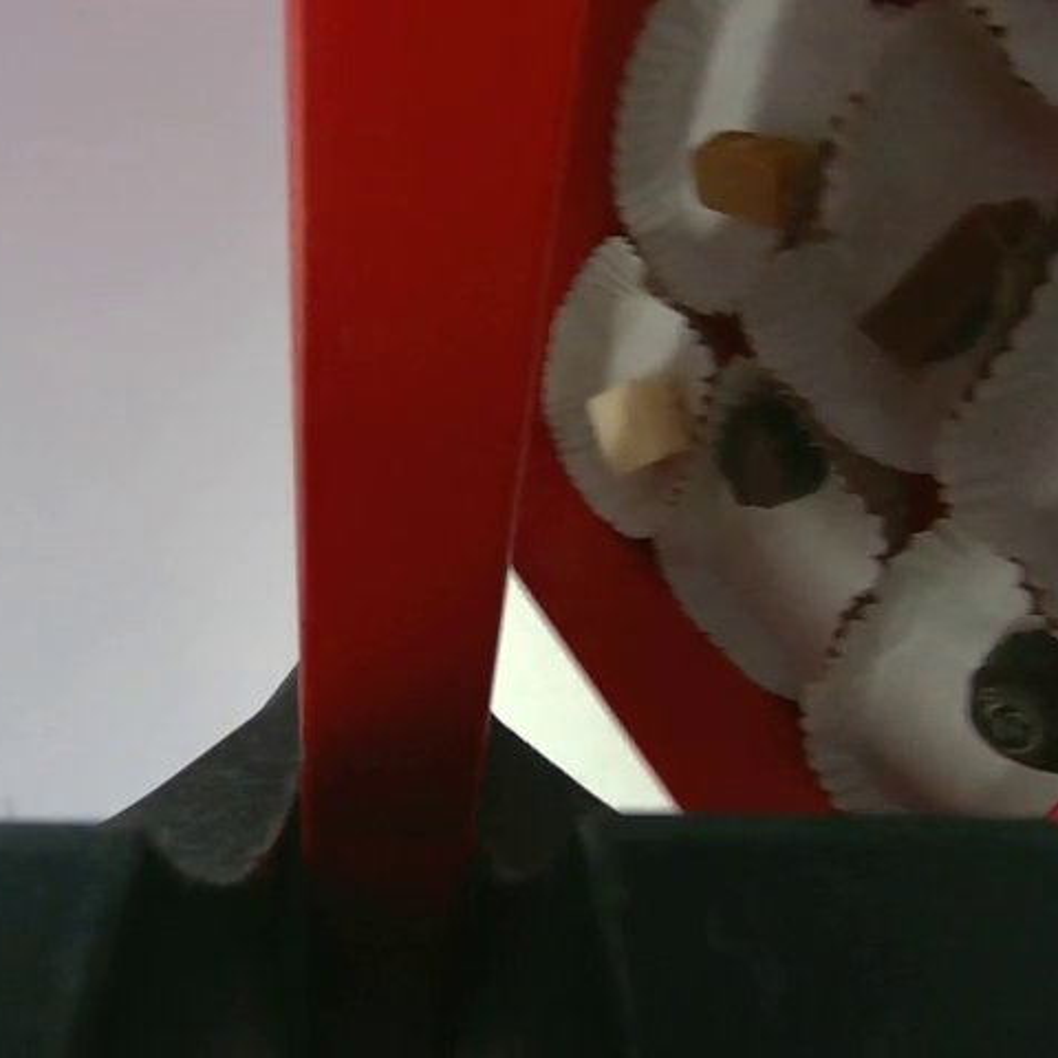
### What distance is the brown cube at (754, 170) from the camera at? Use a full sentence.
Along the camera's viewing axis, the brown cube at (754, 170) is 9.3 inches out.

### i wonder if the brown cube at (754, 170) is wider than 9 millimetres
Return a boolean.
True

